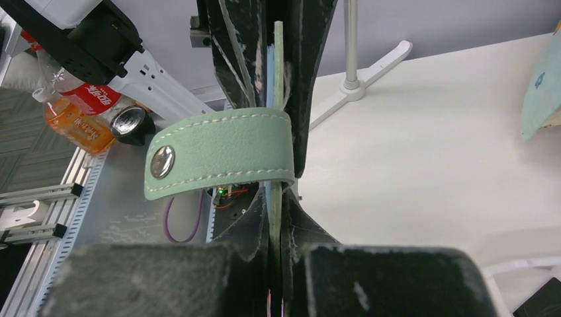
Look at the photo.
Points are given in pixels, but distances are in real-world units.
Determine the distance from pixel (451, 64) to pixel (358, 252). 0.763 m
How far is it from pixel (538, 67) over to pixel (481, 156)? 0.177 m
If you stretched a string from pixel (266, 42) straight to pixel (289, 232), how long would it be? 0.079 m
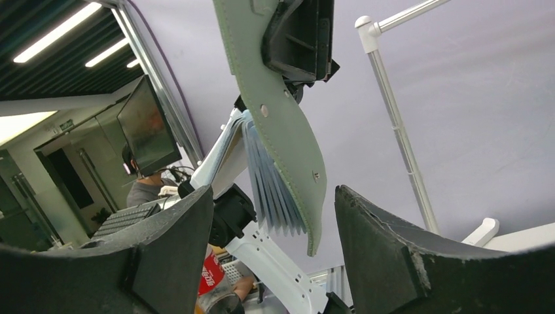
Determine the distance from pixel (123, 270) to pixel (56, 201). 6.384 m
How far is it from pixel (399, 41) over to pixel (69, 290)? 0.718 m
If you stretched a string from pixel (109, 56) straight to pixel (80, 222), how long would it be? 3.260 m
